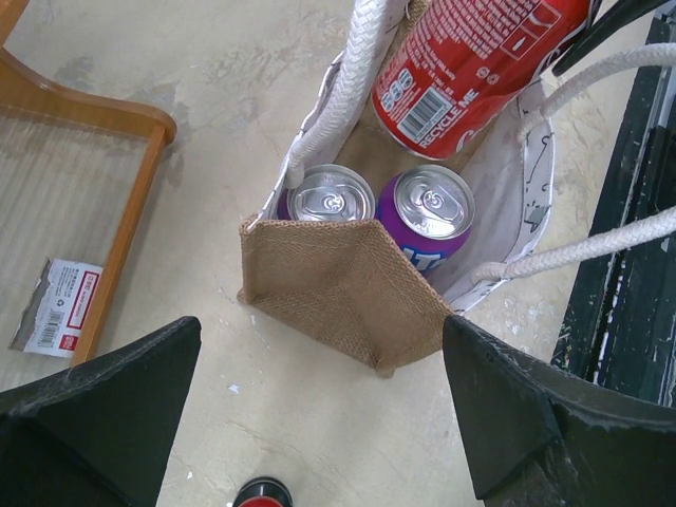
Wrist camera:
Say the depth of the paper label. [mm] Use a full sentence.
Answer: Relative to the camera, the paper label sits at a depth of 292 millimeters.
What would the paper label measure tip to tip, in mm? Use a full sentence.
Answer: Physically, the paper label is about 69 millimeters in length.
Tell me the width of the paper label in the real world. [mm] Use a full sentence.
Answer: The width of the paper label is 40 millimeters.
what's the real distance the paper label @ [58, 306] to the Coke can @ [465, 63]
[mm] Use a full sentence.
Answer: The vector from the paper label to the Coke can has a length of 308 millimeters.
